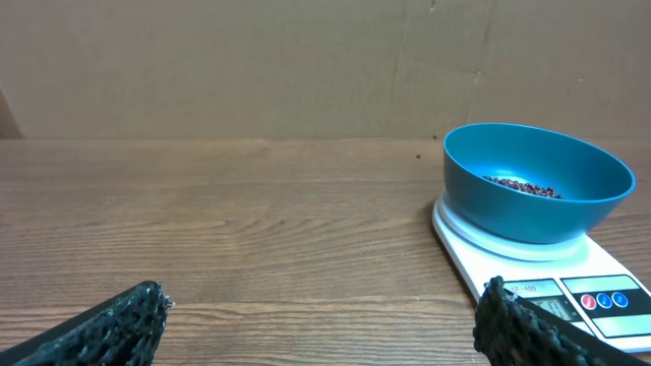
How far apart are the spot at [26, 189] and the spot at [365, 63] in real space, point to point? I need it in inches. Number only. 20.8
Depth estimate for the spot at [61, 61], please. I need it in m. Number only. 0.529
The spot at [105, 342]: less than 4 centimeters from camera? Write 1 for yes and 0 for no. 0
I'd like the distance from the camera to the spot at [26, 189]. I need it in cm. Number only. 44.6
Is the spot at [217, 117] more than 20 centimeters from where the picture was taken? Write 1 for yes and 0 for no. 1
